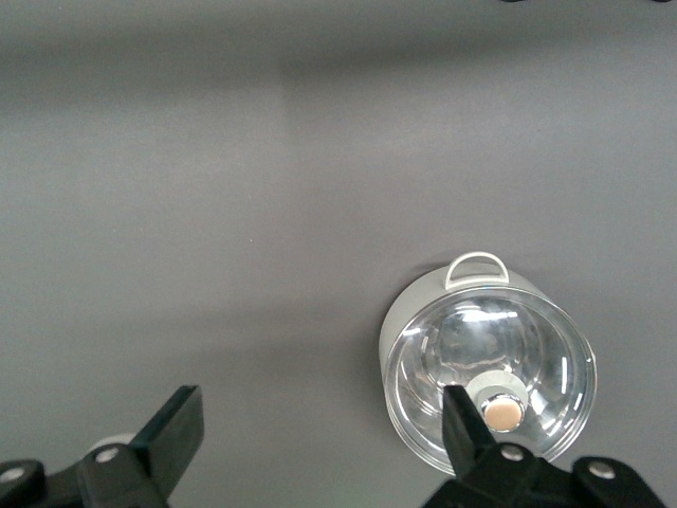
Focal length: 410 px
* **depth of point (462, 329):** 581 millimetres
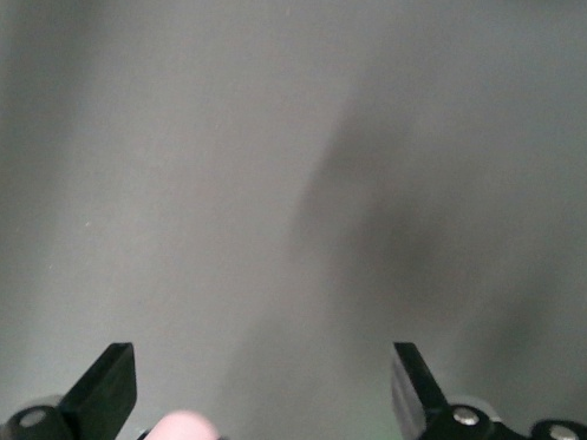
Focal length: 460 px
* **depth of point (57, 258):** 687 millimetres
